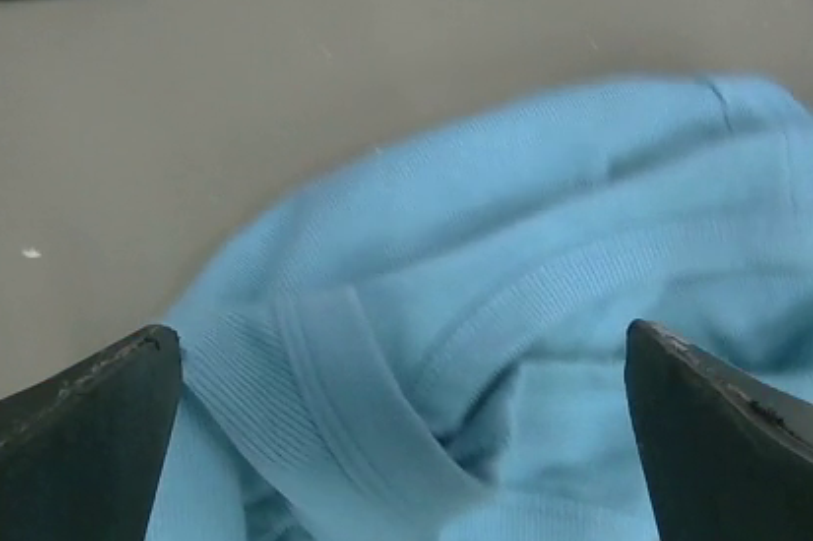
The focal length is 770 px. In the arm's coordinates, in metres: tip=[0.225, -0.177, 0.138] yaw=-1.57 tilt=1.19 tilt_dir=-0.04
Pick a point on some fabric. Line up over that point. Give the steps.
Fabric: pixel (404, 459)
Where the gripper would land: (392, 357)
Gap right in the image ≈ 0.003 m
Gap up in the image ≈ -0.021 m
Image right, in the arm's axes = (cos(yaw), sin(yaw)) = (cos(-1.57), sin(-1.57)) = (0.001, -1.000)
Image up, in the arm's axes = (-sin(yaw), cos(yaw)) = (1.000, 0.001)
Move = gap right × image right + gap up × image up = 0.003 × (0.001, -1.000) + (-0.021) × (1.000, 0.001) = (-0.021, -0.003) m
New position = tip + move = (0.225, -0.177) + (-0.021, -0.003) = (0.204, -0.180) m
Distance to move = √((-0.021)² + (-0.003)²) = 0.021 m
Lined up before moving (within 0.02 m)? 0.021 ≥ 0.02, so no
